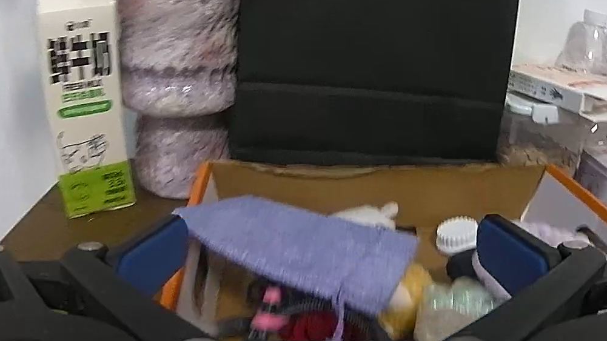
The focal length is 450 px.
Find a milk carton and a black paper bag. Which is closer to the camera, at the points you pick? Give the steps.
Milk carton: at (84, 91), depth: about 35.9 cm
Black paper bag: at (378, 19), depth: about 40.2 cm
Compare the depths: 35.9 < 40.2
Closer: milk carton
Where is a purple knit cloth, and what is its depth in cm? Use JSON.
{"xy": [299, 249], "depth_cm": 26.5}
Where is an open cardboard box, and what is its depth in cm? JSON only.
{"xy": [372, 188], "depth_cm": 39.6}
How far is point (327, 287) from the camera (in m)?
0.233
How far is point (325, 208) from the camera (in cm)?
39.8
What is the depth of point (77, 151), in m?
0.368
